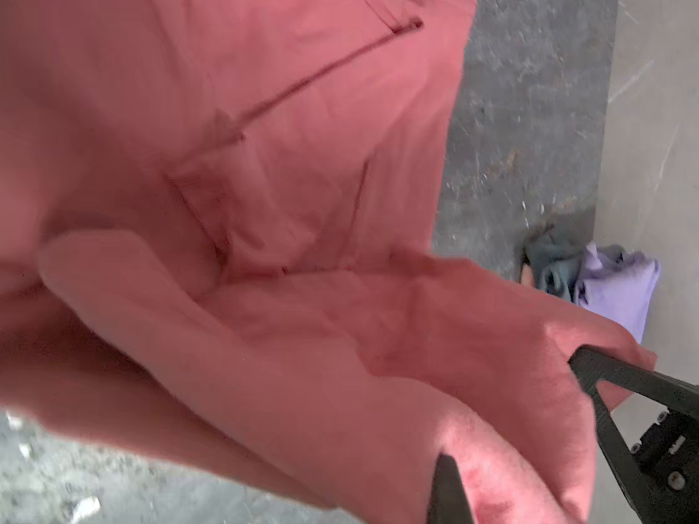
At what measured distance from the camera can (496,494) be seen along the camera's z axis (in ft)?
0.328

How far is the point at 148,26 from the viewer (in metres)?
0.188

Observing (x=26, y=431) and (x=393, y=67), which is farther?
(x=393, y=67)

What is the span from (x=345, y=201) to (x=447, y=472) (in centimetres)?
19.5

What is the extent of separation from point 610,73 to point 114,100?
612mm

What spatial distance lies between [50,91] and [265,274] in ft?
0.351

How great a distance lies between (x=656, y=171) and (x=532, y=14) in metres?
0.344

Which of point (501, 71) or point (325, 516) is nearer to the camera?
point (325, 516)

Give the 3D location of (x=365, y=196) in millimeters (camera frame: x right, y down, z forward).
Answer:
(12, -39, 271)

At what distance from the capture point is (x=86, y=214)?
18.5 centimetres

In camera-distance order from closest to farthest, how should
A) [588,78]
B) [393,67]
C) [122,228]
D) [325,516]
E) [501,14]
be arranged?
[122,228] < [393,67] < [325,516] < [501,14] < [588,78]

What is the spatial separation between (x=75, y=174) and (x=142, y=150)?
0.081 feet

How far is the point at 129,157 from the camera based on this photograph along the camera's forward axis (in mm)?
191

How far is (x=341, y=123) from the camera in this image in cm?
25.1

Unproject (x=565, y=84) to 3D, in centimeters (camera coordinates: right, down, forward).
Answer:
(25.4, -19.6, 45.7)

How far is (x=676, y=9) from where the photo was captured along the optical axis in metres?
0.523

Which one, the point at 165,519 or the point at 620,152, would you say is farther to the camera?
the point at 620,152

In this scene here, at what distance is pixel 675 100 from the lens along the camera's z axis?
21.15 inches

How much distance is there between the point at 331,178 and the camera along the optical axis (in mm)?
253

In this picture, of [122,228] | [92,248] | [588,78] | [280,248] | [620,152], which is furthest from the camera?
[620,152]

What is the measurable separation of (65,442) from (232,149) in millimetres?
136

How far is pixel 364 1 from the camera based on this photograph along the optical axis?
0.242m

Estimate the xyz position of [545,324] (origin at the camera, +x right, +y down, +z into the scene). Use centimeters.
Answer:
(9.1, 2.7, 18.5)
